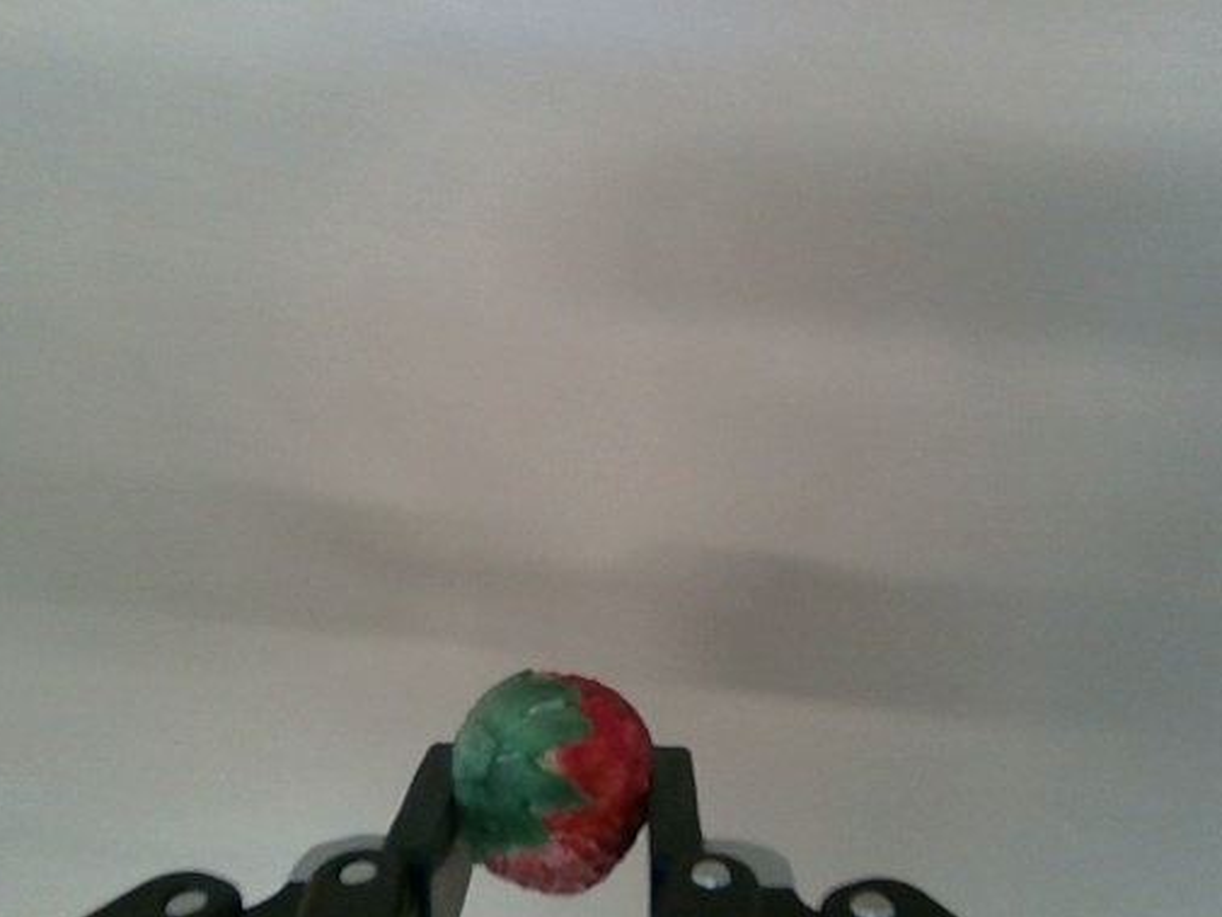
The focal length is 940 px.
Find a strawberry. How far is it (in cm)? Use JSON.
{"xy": [552, 748], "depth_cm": 13.7}
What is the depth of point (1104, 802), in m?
0.241
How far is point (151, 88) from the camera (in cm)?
19.3
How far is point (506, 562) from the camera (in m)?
0.230
